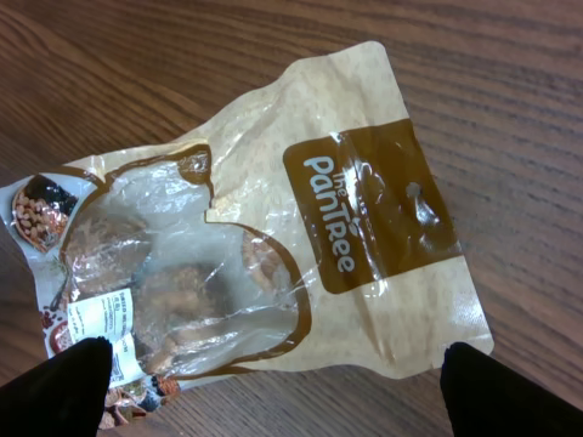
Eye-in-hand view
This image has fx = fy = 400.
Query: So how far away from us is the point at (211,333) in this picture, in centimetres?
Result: 19.4 centimetres
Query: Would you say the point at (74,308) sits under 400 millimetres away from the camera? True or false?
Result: true
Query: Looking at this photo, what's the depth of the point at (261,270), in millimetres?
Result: 189 millimetres
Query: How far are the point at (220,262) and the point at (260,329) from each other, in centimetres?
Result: 3.8 centimetres
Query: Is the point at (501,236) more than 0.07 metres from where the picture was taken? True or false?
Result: true
